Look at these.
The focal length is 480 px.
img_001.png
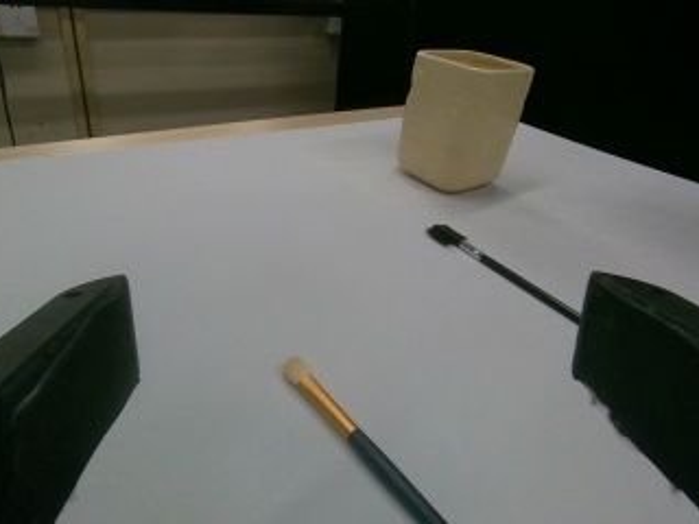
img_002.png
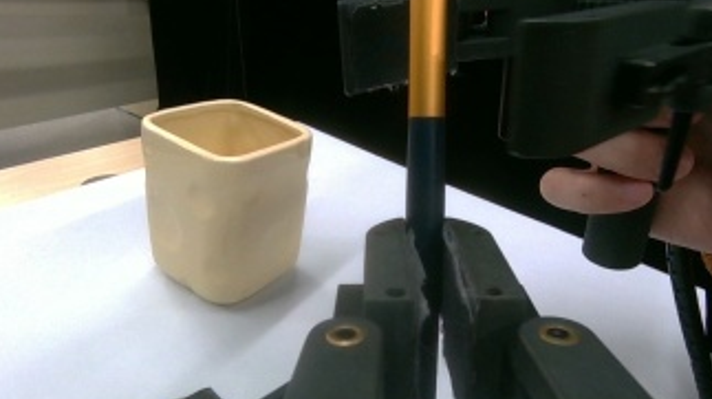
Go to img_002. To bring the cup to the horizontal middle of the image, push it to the right.
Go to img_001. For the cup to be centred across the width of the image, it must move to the left.
